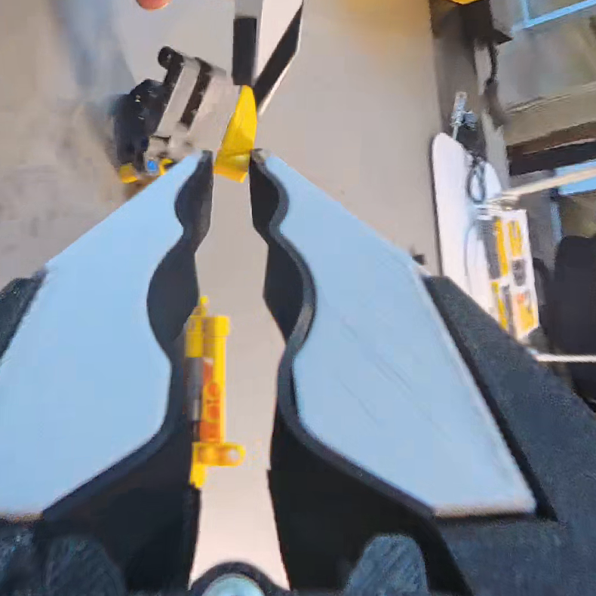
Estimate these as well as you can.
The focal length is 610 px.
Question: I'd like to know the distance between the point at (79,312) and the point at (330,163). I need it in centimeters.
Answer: 29.2 centimeters

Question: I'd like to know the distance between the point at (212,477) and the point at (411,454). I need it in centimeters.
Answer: 20.1 centimeters

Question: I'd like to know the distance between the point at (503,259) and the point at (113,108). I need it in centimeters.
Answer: 43.7 centimeters

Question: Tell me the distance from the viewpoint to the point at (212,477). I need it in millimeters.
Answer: 260 millimeters

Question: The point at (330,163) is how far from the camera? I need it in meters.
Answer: 0.362 meters

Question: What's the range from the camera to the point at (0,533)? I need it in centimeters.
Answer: 6.2 centimeters

